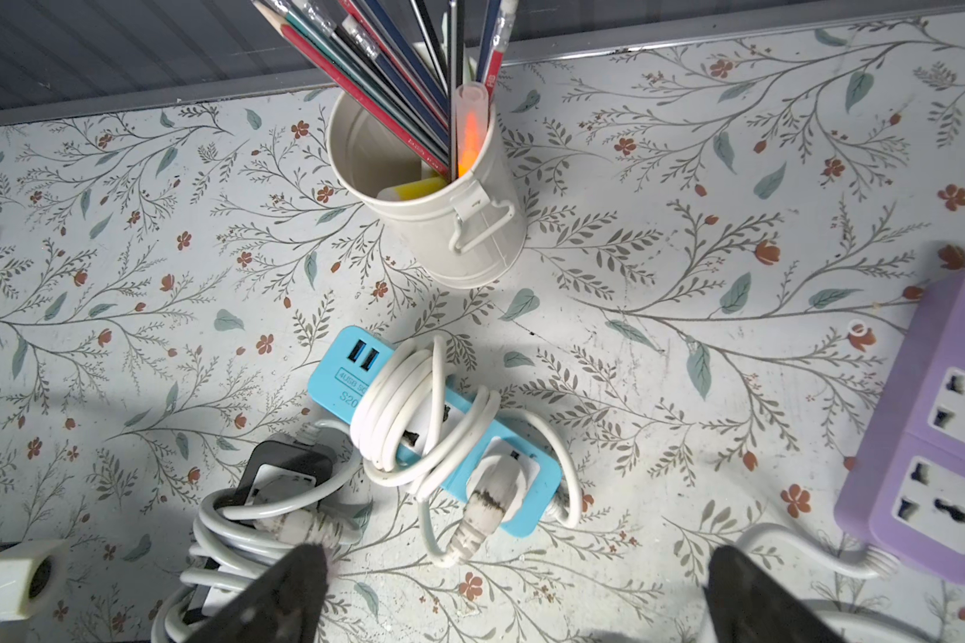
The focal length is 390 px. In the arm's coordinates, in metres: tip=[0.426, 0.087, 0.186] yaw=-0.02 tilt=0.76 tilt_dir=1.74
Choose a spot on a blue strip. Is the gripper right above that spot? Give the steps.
Blue strip: pixel (341, 388)
Spot straight below the gripper: (566, 505)
Error right in the image ≈ -0.128 m
Error up in the image ≈ 0.062 m
Image right, in the arm's axes = (cos(yaw), sin(yaw)) = (cos(-0.02), sin(-0.02)) = (1.000, -0.020)
Image up, in the arm's axes = (-sin(yaw), cos(yaw)) = (0.020, 1.000)
Move = error right × image right + error up × image up = -0.128 × (1.000, -0.020) + 0.062 × (0.020, 1.000) = (-0.127, 0.065) m
New position = tip + move = (0.426, 0.087) + (-0.127, 0.065) = (0.299, 0.152) m
Length of the move = √((-0.127)² + 0.065²) = 0.143 m
Lined up (within 0.02 m)? 0.143 ≥ 0.02, so no
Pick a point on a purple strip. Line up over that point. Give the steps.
Purple strip: pixel (947, 425)
Spot straight below the gripper: (566, 505)
Error right in the image ≈ 0.203 m
Error up in the image ≈ 0.043 m
Image right, in the arm's axes = (cos(yaw), sin(yaw)) = (cos(-0.02), sin(-0.02)) = (1.000, -0.020)
Image up, in the arm's axes = (-sin(yaw), cos(yaw)) = (0.020, 1.000)
Move = error right × image right + error up × image up = 0.203 × (1.000, -0.020) + 0.043 × (0.020, 1.000) = (0.204, 0.039) m
New position = tip + move = (0.426, 0.087) + (0.204, 0.039) = (0.630, 0.126) m
Length of the move = √(0.204² + 0.039²) = 0.208 m
Lined up before moving (within 0.02 m)? 0.208 ≥ 0.02, so no
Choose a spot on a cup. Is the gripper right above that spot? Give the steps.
Cup: pixel (450, 225)
Spot straight below the gripper: (566, 505)
Error right in the image ≈ -0.054 m
Error up in the image ≈ 0.139 m
Image right, in the arm's axes = (cos(yaw), sin(yaw)) = (cos(-0.02), sin(-0.02)) = (1.000, -0.020)
Image up, in the arm's axes = (-sin(yaw), cos(yaw)) = (0.020, 1.000)
Move = error right × image right + error up × image up = -0.054 × (1.000, -0.020) + 0.139 × (0.020, 1.000) = (-0.051, 0.140) m
New position = tip + move = (0.426, 0.087) + (-0.051, 0.140) = (0.375, 0.227) m
Length of the move = √((-0.051)² + 0.140²) = 0.149 m
Lined up (within 0.02 m)? 0.149 ≥ 0.02, so no
